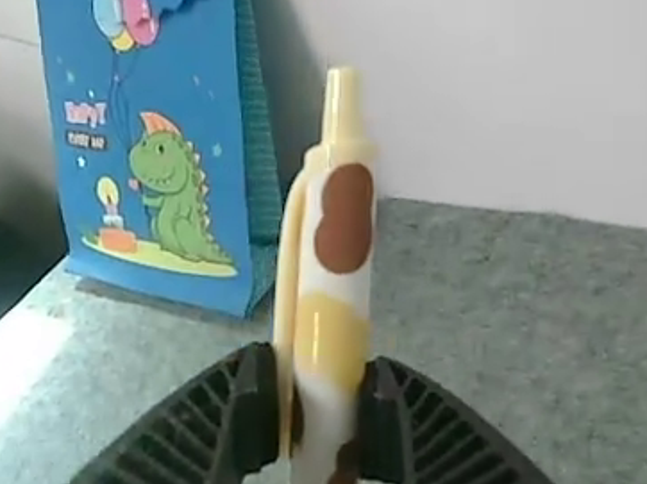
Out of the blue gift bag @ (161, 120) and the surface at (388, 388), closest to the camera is the surface at (388, 388).
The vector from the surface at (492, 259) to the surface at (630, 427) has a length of 14.4 centimeters.
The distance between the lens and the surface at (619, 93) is 41.3 centimeters.
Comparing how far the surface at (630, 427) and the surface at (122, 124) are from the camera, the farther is the surface at (122, 124).
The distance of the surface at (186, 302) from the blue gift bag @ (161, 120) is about 12.5 centimeters.
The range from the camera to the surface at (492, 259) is 48.7 centimeters.
